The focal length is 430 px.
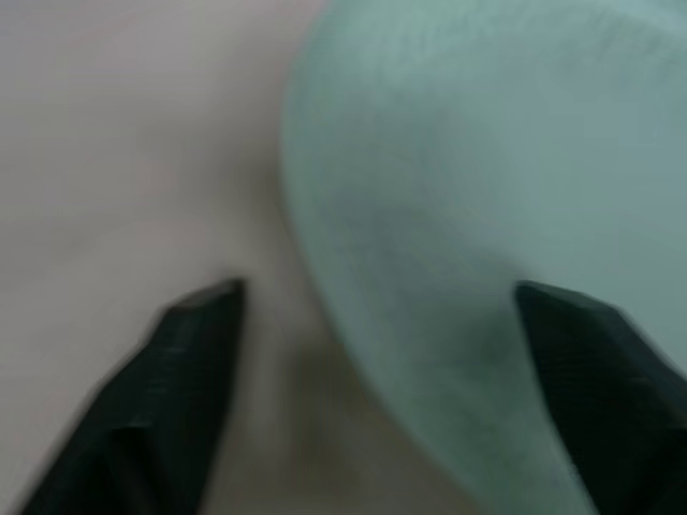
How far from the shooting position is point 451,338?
3.92 inches

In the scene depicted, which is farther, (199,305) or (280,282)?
(280,282)

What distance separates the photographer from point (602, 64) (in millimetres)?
152

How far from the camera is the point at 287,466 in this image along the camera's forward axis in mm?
88

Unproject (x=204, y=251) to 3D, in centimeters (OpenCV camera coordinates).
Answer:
(-3.6, -0.2, 11.0)

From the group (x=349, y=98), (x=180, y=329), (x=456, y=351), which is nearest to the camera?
(x=180, y=329)

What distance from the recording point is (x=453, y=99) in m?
0.130

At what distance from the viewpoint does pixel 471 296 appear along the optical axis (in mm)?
105

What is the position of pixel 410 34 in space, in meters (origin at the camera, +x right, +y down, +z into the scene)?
(0.021, -0.073, 0.136)

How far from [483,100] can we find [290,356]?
9.8 centimetres

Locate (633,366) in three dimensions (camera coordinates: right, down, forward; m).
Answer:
(0.046, 0.017, 0.066)

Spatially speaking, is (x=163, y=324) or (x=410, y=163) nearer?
(x=163, y=324)

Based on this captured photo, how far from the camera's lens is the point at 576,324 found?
7.8 cm

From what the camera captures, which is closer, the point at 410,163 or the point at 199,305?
the point at 199,305

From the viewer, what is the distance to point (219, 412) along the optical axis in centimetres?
8.0

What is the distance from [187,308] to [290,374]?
31 millimetres

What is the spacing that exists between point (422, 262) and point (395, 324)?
0.018m

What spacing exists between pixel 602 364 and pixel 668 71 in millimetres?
145

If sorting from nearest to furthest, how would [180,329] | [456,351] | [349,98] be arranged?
[180,329], [456,351], [349,98]

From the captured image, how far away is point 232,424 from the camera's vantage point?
0.092 metres

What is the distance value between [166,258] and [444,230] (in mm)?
73

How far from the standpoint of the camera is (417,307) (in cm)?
10.3
